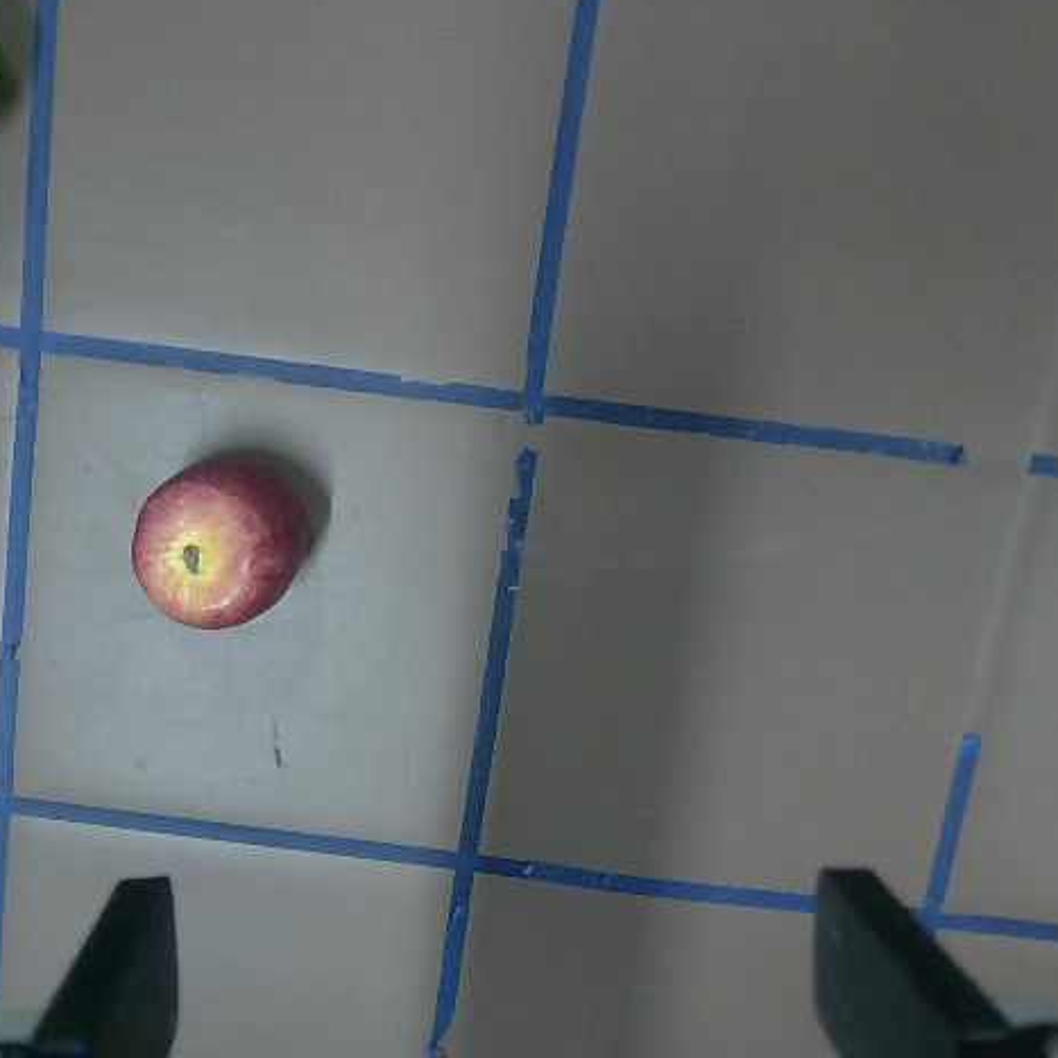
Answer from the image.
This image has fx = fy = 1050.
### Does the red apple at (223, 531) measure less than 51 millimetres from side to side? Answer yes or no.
No

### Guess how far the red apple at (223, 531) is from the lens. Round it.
18 inches

